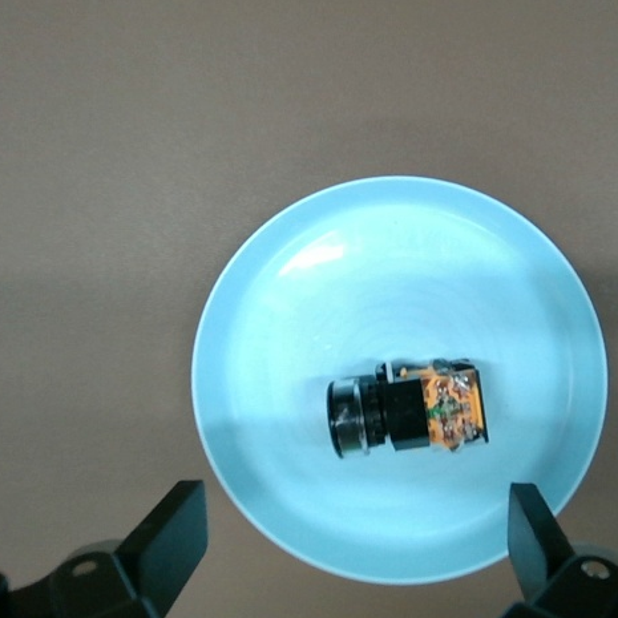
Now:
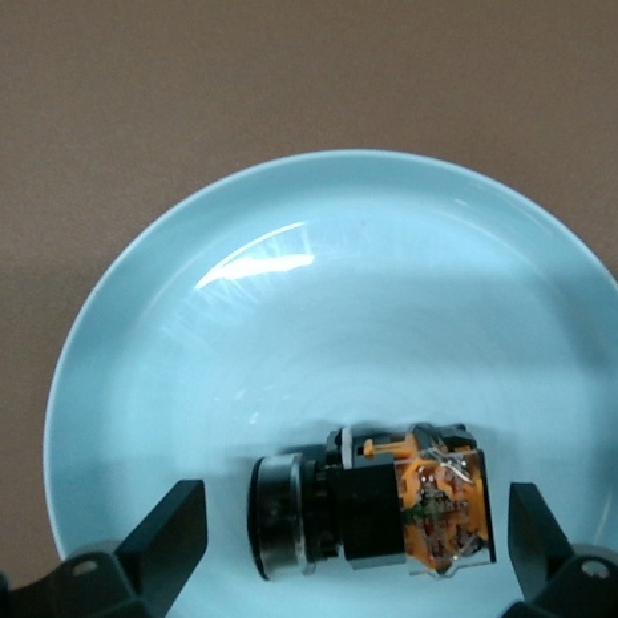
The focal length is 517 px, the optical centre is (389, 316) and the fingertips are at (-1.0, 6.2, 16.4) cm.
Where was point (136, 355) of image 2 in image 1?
[243, 319]
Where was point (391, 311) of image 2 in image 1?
[417, 283]
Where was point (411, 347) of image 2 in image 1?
[431, 307]
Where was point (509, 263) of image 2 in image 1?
[498, 249]
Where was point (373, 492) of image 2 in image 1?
[408, 398]
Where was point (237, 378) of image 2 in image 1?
[312, 330]
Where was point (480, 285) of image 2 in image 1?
[477, 263]
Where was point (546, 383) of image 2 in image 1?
[523, 330]
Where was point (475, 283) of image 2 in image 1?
[474, 262]
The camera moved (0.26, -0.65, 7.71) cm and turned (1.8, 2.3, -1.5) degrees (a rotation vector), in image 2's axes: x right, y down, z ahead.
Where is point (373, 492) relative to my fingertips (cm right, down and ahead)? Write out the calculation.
Same point in image 1: (408, 398)
Lens distortion: small
Corrected for the turn = (408, 398) rotated by (-1.8, -2.3, 1.5) degrees = (385, 415)
Parallax in y = 415 - 492 = -77 px
Pixels from centre = 415 - 316 = 99 px
Depth = (focal length * move down - pixels from centre * move ahead) / parallax = (517 * (-0.65) - 99 * 7.71) / (-77) = (-336.05 - 763.29) / (-77) = -1099.34 / (-77) = 14.3 cm
Right of the camera = (x - centre x) * depth / focal length = (373 - 389) * 14.3 / 517 = -0.4 cm
Down from the camera = (y - centre y) * depth / focal length = (492 - 316) * 14.3 / 517 = 4.9 cm
From the fingertips = (right, down, depth) - fingertips = (-0.4, 4.9, 14.3) - (-1.0, 6.2, 16.4) = (0.6, -1.3, -2.1) cm
Between the fingers? maybe
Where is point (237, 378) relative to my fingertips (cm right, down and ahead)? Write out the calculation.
Same point in image 1: (312, 330)
Lens distortion: small
Corrected for the turn = (312, 330) rotated by (-1.8, -2.3, 1.5) degrees = (290, 344)
Parallax in x = 290 - 237 = 53 px
Pixels from centre = 290 - 389 = -99 px
Depth = (focal length * move right - pixels from centre * move ahead) / parallax = (517 * 0.26 - (-99) * 7.71) / 53 = (134.42 - (-763.29)) / 53 = 897.71 / 53 = 16.9 cm
Right of the camera = (x - centre x) * depth / focal length = (237 - 389) * 16.9 / 517 = -5.0 cm
Down from the camera = (y - centre y) * depth / focal length = (378 - 316) * 16.9 / 517 = 2.0 cm
From the fingertips = (right, down, depth) - fingertips = (-5.0, 2.0, 16.9) - (-1.0, 6.2, 16.4) = (-4.0, -4.2, 0.5) cm
Between the fingers? no
